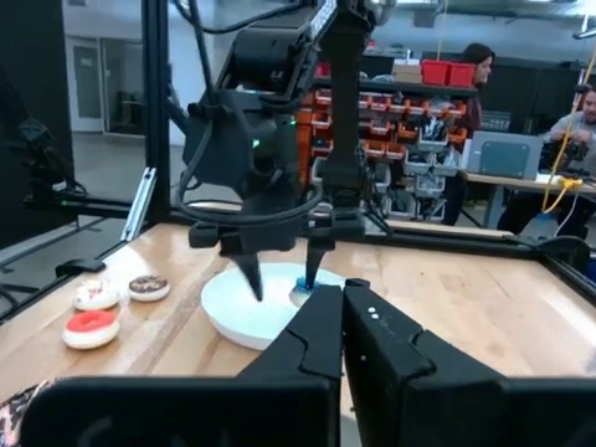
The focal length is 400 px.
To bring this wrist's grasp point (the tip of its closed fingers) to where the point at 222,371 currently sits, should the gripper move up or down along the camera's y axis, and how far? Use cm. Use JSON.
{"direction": "down", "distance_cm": 11.9}

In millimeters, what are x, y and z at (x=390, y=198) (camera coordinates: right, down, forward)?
(522, -144, 2265)

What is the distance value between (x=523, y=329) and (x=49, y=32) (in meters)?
3.161

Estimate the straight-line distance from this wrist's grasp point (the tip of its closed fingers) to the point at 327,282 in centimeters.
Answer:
42.9

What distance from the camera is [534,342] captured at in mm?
462

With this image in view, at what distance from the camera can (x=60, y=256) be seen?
2492 millimetres

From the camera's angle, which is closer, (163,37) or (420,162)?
(163,37)

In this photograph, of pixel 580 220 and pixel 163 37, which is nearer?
pixel 163 37

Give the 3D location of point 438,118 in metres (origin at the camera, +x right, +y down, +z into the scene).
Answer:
(0.749, -0.558, 2.123)

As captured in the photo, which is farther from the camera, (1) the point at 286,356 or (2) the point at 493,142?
(2) the point at 493,142

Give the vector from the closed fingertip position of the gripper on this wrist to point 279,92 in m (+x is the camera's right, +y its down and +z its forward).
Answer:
(-0.028, -0.136, 0.250)

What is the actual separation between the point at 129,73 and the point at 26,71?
6.555 feet

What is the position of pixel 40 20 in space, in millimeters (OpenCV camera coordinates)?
(-1634, -1287, 2532)

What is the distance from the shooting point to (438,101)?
6.965ft

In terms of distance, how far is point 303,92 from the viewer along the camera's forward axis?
35.9 cm

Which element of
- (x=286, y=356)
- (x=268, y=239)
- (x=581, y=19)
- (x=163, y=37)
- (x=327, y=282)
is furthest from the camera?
(x=581, y=19)

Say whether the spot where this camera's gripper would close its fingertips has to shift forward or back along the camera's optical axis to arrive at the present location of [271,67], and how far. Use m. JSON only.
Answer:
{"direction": "forward", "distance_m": 0.250}

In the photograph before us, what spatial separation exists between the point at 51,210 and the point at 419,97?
1.871 metres

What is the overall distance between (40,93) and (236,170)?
289.6cm

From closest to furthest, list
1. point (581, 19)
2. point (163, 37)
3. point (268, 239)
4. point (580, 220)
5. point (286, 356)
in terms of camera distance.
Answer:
point (286, 356)
point (268, 239)
point (163, 37)
point (580, 220)
point (581, 19)

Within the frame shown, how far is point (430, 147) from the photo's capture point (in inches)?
84.77

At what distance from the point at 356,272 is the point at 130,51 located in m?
4.525

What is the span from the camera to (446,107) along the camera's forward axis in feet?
6.923

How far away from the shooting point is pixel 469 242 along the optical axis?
0.742m

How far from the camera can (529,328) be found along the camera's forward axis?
493mm

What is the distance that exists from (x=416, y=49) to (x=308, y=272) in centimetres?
447.1

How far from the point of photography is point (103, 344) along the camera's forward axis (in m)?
0.399
